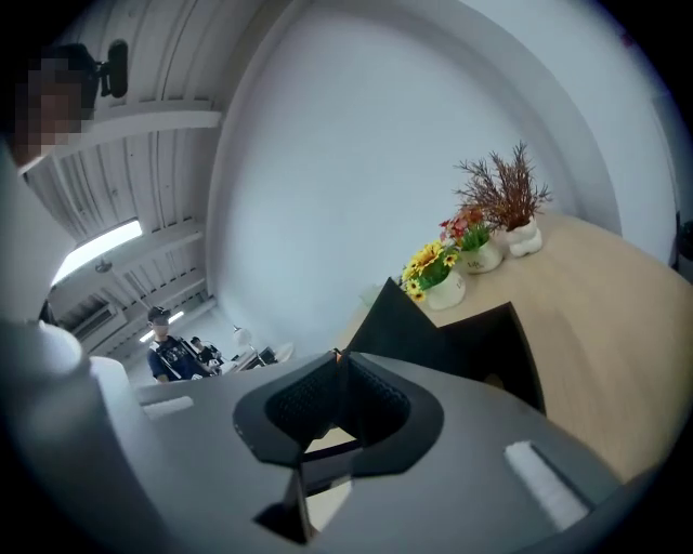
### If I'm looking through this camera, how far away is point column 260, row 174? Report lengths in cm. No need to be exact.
Approximately 115 cm.

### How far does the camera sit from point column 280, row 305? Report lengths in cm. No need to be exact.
Approximately 177 cm.

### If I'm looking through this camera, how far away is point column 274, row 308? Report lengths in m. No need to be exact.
Approximately 1.88 m.

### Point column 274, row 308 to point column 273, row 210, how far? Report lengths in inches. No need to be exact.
Approximately 46 in.

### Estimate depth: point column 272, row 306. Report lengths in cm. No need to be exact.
Approximately 189 cm.

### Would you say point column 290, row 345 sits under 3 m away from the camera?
Yep.

